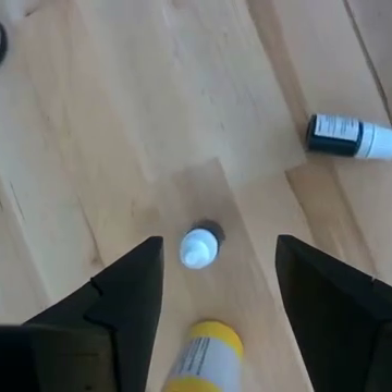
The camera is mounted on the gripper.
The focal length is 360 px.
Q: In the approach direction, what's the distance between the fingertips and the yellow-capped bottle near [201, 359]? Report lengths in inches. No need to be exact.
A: about 1 inch
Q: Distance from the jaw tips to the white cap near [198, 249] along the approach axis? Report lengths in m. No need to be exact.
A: about 0.05 meters
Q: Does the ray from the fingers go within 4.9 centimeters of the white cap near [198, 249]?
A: yes
